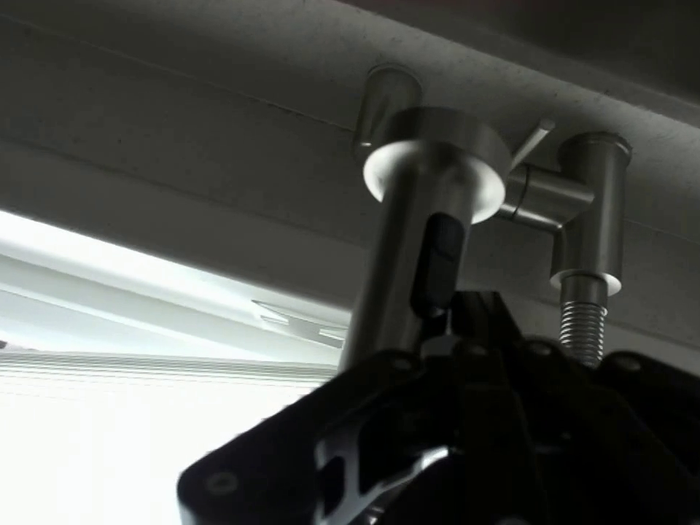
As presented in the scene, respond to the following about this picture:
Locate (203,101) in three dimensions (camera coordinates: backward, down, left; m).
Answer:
(-0.443, -0.131, 0.119)

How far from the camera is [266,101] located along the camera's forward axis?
1.487 feet

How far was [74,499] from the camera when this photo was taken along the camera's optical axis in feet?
1.246

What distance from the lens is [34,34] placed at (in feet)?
1.442

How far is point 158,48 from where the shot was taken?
1.416 ft

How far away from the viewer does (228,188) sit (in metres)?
0.419

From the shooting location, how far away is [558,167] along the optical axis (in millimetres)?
430

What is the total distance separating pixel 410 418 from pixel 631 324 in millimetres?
383

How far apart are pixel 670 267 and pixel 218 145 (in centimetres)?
40.2

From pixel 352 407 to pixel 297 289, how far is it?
0.286 metres

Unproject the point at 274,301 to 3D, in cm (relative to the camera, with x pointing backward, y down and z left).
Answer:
(-39.8, 2.9, 5.5)

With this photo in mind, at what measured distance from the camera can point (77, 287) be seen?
457 mm

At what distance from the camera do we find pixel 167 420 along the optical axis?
0.391 m

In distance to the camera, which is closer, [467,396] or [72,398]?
[467,396]

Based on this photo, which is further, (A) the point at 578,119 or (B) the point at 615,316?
(B) the point at 615,316

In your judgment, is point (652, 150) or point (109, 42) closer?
point (652, 150)

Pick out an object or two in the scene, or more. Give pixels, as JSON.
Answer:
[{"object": "tap nozzle", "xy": [395, 270]}]

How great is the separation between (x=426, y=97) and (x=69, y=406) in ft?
1.120
